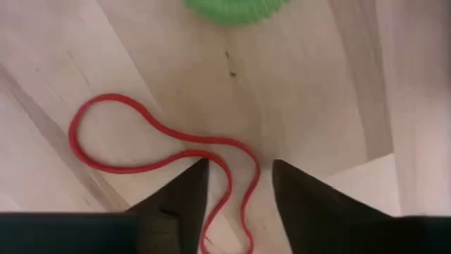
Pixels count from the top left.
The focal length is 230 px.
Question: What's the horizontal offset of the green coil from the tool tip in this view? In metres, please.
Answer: left: 0.006 m

